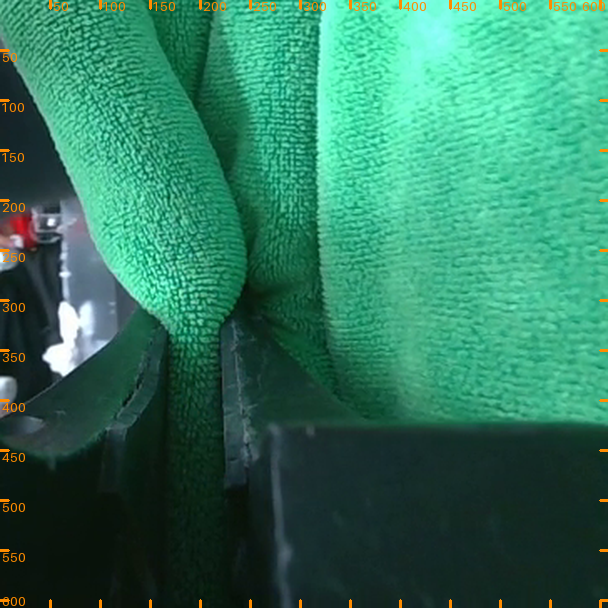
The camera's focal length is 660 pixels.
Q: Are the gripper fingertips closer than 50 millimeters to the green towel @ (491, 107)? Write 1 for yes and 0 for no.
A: 0
